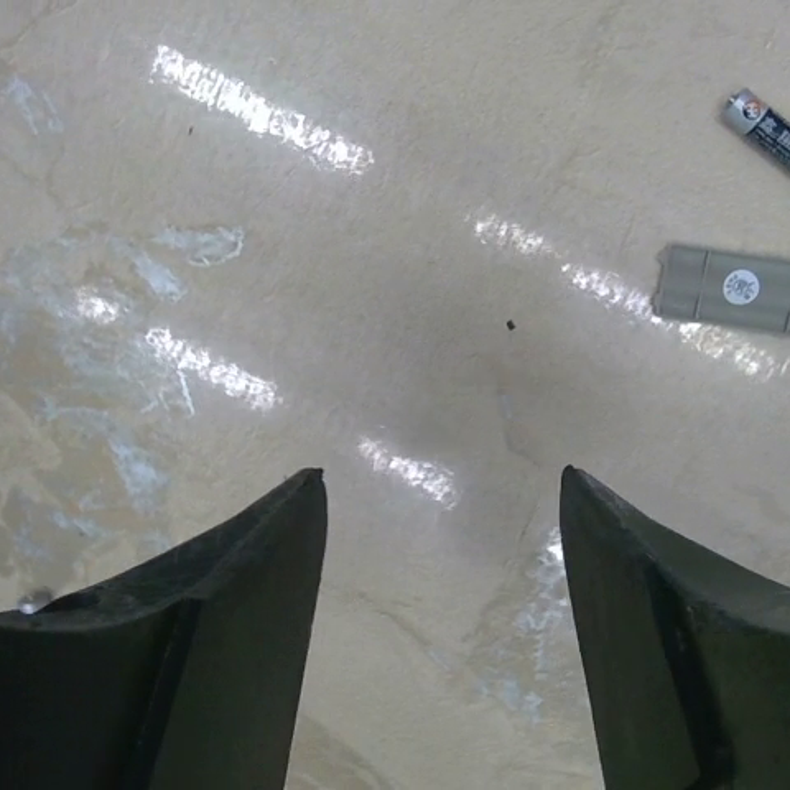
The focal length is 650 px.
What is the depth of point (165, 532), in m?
0.241
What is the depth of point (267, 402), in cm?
22.9
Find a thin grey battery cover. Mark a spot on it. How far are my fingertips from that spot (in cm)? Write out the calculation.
Where the fingertips would meet: pixel (441, 483), depth ≈ 14.9 cm
Thin grey battery cover: pixel (751, 292), depth ≈ 20.5 cm
Forward = object depth − fingertip depth = 20.5 − 14.9 = 5.6 cm
Right of the fingertips ≈ 9.8 cm
Down from the fingertips ≈ -5.4 cm
Total distance = √(forward² + right² + down²) = √(5.6² + 9.8² + (-5.4)²) = 12.5 cm
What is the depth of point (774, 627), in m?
0.057
